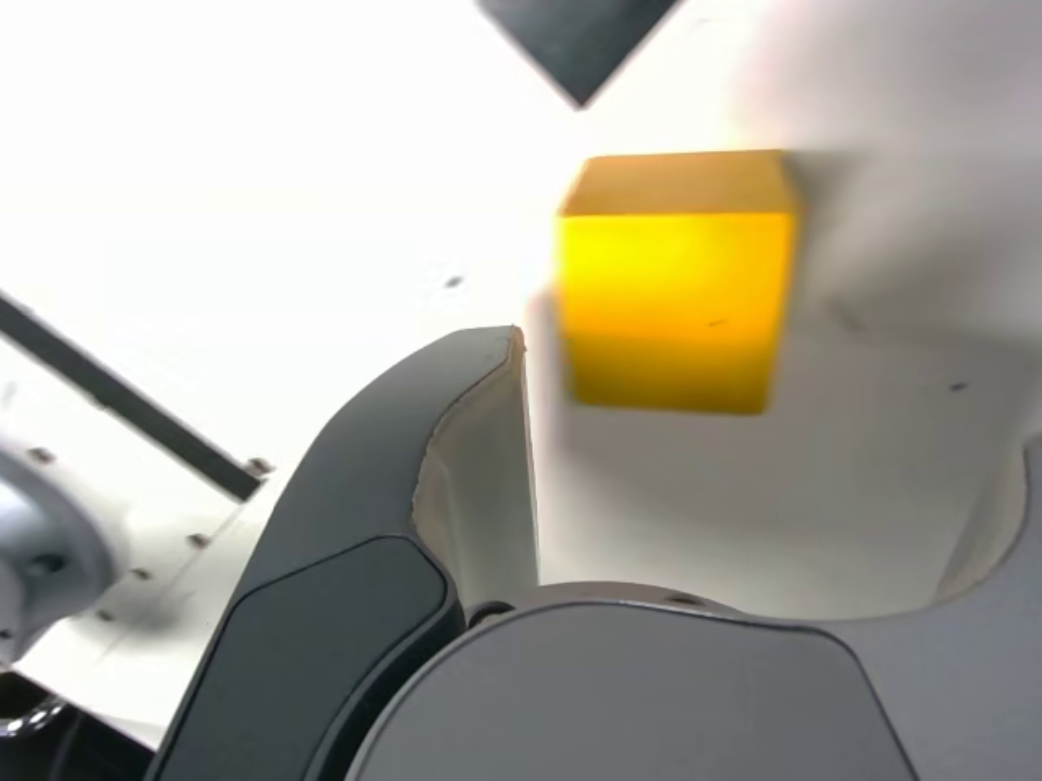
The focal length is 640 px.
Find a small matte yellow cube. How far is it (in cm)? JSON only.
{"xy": [674, 239], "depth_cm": 10.6}
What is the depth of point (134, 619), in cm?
31.4
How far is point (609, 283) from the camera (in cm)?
11.4
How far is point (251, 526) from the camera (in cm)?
24.6
